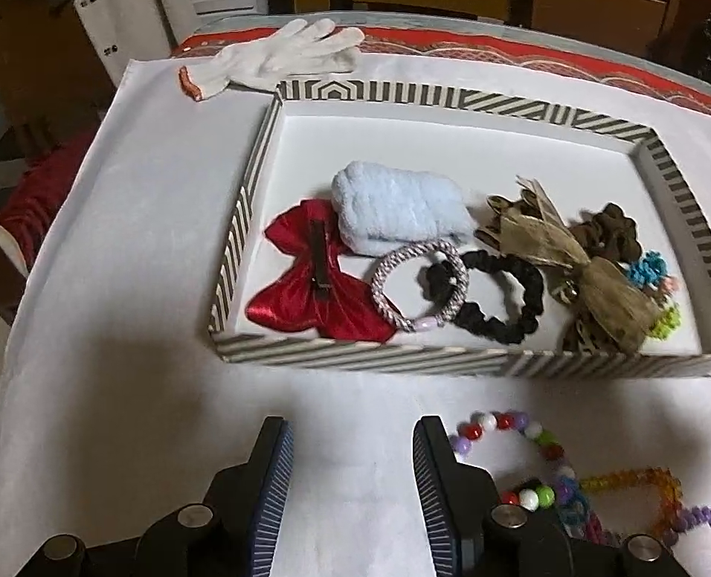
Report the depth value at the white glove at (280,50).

418 millimeters

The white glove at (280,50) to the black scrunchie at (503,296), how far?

334 millimeters

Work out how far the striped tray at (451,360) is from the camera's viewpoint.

218 millimeters

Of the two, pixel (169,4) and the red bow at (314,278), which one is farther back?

Pixel (169,4)

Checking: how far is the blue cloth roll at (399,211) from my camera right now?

258 millimeters

